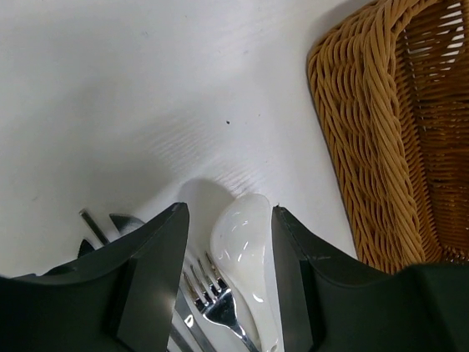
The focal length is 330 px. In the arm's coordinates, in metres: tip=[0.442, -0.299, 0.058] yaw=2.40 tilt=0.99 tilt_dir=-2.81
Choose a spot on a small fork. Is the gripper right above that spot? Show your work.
Small fork: at (217, 305)
Spot straight below the gripper: (187, 201)
Error right in the image ≈ 0.021 m
Error up in the image ≈ -0.066 m
Image right, in the arm's axes = (cos(yaw), sin(yaw)) = (cos(2.40), sin(2.40)) = (-0.737, 0.675)
Image up, in the arm's axes = (-sin(yaw), cos(yaw)) = (-0.675, -0.737)
Move = error right · image right + error up · image up = 0.021 · (-0.737, 0.675) + (-0.066) · (-0.675, -0.737) = (0.029, 0.063) m
Target = tip + move = (0.442, -0.299) + (0.029, 0.063) = (0.471, -0.236) m
Distance to move = √(0.029² + 0.063²) = 0.069 m
Lined up (within 0.02 m)? 0.069 ≥ 0.02, so no
